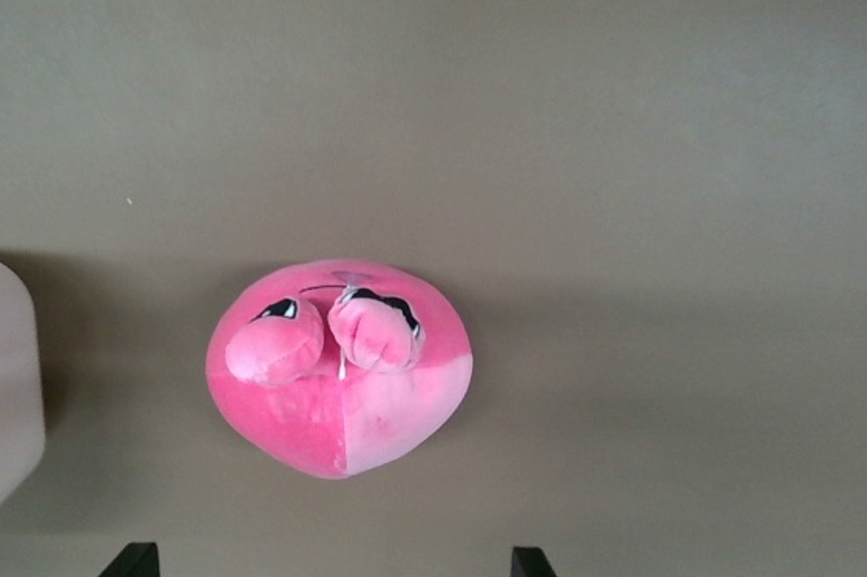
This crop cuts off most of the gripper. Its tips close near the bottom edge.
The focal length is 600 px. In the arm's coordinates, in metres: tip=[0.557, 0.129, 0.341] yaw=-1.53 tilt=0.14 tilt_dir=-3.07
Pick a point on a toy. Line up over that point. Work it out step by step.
Toy: at (338, 361)
Where the gripper would land: (358, 363)
Offset right in the image ~ -0.012 m
Offset up in the image ~ 0.001 m
Image right, in the arm's axes = (cos(yaw), sin(yaw)) = (cos(-1.53), sin(-1.53)) = (0.041, -0.999)
Image up, in the arm's axes = (-sin(yaw), cos(yaw)) = (0.999, 0.041)
Move = offset right * image right + offset up * image up = -0.012 * (0.041, -0.999) + 0.001 * (0.999, 0.041) = (0.001, 0.012) m
Goal = tip + move = (0.557, 0.129) + (0.001, 0.012) = (0.558, 0.141) m
Length of the move = sqrt(0.001**2 + 0.012**2) = 0.012 m
Lined up to begin with (within 0.02 m)? 0.012 < 0.02, so yes
